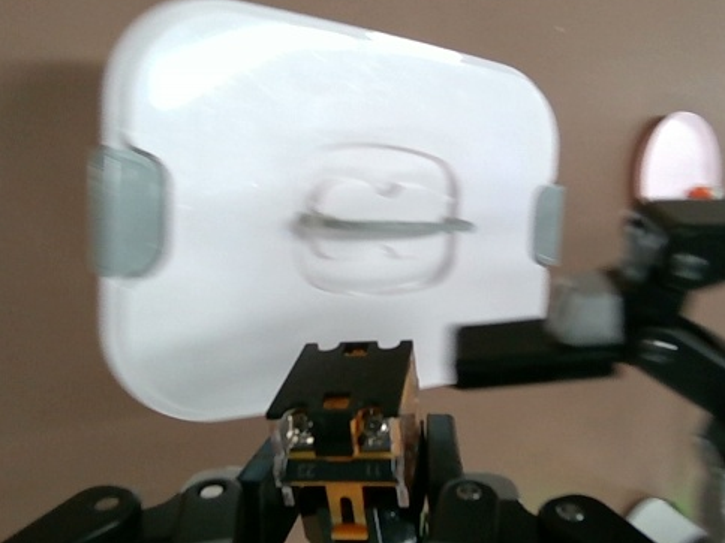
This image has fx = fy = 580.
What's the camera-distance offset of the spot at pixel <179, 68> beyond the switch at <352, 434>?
Roughly 18.8cm.
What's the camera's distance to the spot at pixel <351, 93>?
About 35.4cm.
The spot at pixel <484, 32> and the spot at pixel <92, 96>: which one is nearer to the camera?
The spot at pixel <92, 96>, by the look of it.
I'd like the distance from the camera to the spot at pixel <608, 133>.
Somewhere near 72.1cm.
